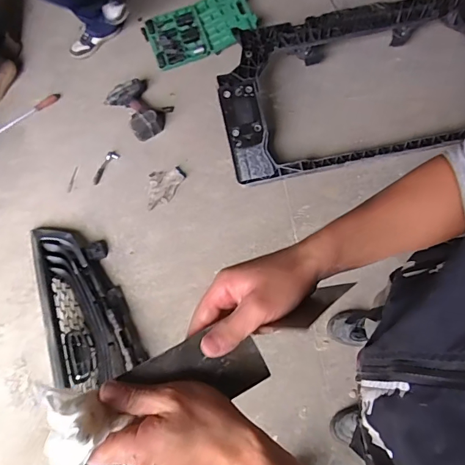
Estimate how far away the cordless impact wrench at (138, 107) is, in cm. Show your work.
Opposite edges: (117, 85), (161, 132)
Actual size across the line of sight ≈ 27.9 cm
Size in the image = √((161 - 117)² + (132 - 85)²) = 64 px
Focal length ≈ 410 px
Distance = focal length × actual size / size in the image = 410 × 27.9 / 64 = 178.7 cm
